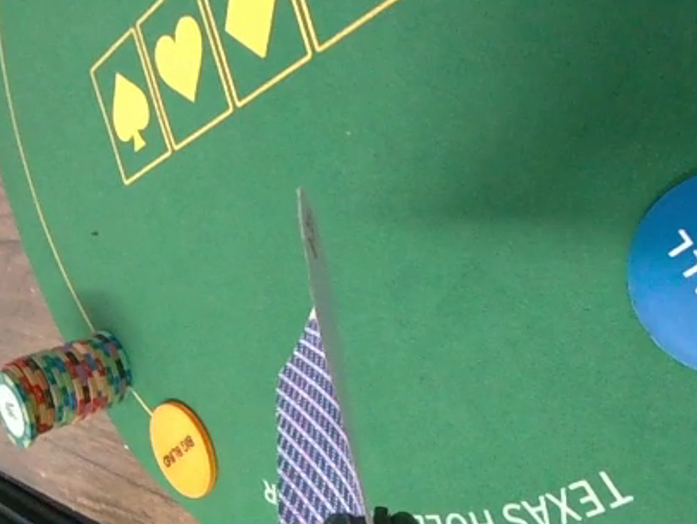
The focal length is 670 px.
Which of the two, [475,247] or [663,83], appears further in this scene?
[475,247]

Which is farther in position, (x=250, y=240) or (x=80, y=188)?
(x=80, y=188)

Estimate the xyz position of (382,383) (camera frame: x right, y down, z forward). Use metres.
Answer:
(0.012, 0.042, 0.232)

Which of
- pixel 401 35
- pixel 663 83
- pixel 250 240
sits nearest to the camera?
pixel 663 83

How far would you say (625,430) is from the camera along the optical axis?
0.579ft

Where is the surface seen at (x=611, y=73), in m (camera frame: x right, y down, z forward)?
(0.064, -0.046, 0.165)

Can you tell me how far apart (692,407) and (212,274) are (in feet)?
0.629

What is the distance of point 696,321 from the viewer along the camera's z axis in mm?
157

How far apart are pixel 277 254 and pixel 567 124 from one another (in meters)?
0.121

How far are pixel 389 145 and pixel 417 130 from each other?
0.45 inches

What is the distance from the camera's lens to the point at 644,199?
0.164 metres

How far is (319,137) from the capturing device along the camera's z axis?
23.2 centimetres

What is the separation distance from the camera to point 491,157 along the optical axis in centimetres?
19.0

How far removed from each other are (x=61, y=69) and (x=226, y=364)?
17.1 centimetres

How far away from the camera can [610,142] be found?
0.167m

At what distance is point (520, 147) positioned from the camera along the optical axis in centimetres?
18.4

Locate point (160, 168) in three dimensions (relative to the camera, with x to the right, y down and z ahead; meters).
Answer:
(-0.082, -0.040, 0.297)

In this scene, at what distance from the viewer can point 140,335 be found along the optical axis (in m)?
0.337

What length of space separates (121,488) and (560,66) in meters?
0.341

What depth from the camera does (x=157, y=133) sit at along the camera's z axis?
11.57 inches

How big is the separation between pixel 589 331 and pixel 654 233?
0.033 meters

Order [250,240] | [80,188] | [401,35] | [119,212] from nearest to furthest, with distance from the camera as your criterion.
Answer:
[401,35]
[250,240]
[119,212]
[80,188]

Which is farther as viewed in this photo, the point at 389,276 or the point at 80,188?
the point at 80,188
